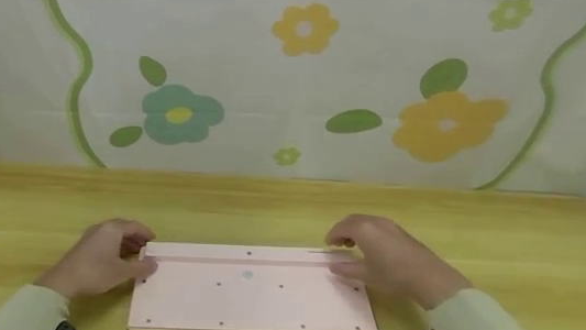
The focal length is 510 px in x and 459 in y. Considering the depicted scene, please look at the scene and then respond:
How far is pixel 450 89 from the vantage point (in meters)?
0.727

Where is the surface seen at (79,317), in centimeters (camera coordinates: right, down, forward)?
(-24.9, 19.7, 59.2)

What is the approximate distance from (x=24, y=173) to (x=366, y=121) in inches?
20.87

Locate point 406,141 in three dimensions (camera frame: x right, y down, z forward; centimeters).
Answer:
(16.3, -4.2, 79.7)

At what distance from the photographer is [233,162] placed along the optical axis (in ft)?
2.641

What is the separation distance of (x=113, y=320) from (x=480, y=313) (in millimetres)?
380

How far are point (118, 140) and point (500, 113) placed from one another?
0.549m

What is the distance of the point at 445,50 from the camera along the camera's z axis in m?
0.675

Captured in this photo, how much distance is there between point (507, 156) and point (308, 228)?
31.9 centimetres

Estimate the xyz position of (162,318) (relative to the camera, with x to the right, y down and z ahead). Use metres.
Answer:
(-0.152, 0.194, 0.602)

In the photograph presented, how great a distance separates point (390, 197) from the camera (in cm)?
85.2

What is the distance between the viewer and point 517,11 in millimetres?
637

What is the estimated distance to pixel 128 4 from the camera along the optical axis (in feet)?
1.902

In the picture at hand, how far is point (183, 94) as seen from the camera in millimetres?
691

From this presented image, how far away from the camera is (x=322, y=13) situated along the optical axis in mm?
617

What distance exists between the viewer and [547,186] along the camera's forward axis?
886mm

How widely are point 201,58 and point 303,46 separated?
134mm
